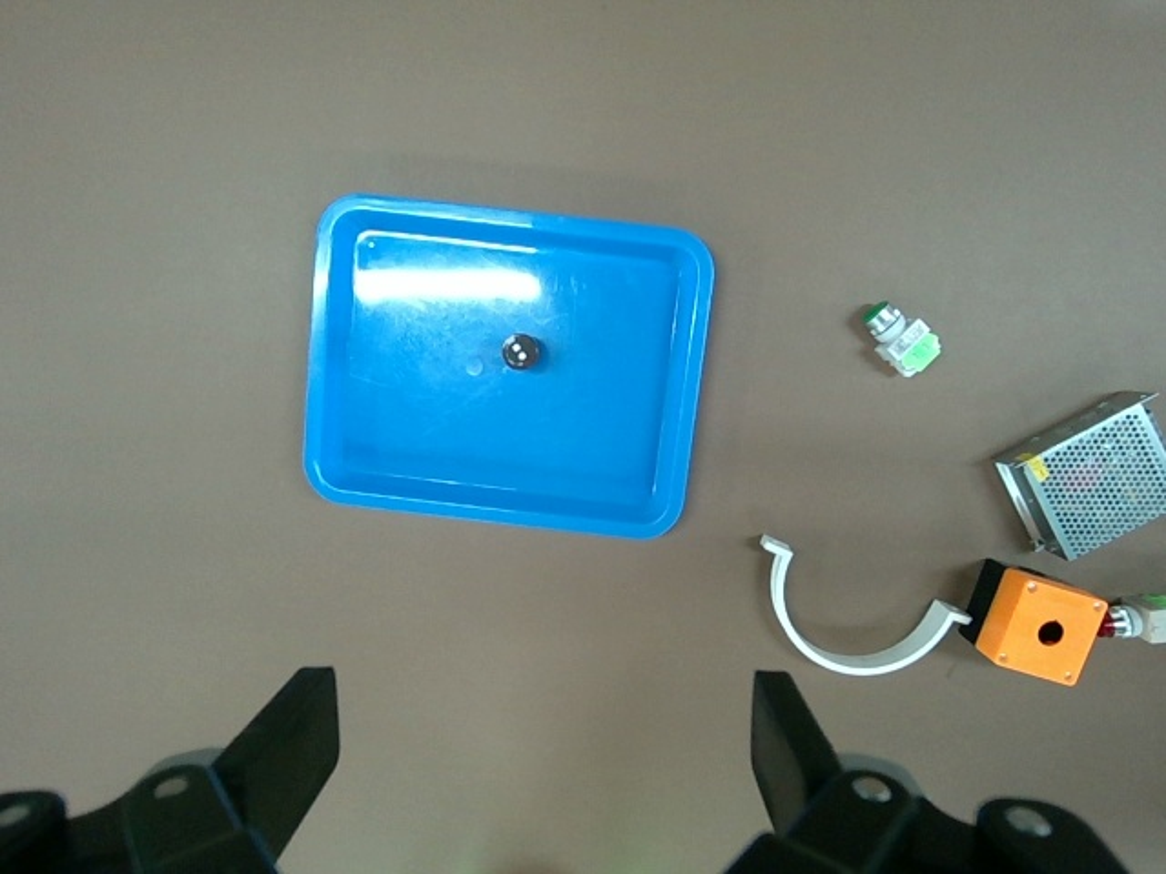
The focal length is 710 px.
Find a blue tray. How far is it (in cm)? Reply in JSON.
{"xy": [347, 456], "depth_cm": 64.0}
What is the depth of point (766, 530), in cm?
64.1
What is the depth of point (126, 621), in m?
0.668
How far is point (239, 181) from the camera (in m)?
0.610
